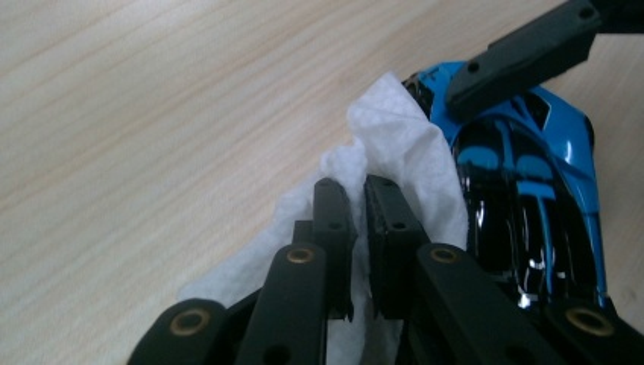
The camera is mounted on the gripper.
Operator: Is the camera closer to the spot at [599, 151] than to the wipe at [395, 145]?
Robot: no
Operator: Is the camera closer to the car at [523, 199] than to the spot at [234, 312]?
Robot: no
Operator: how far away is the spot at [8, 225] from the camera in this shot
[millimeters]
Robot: about 102 mm
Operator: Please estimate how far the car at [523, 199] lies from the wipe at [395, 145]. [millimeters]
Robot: about 39 mm
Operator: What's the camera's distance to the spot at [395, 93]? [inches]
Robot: about 4.1 in
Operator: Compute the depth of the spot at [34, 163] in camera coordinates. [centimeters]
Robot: about 10.9 cm
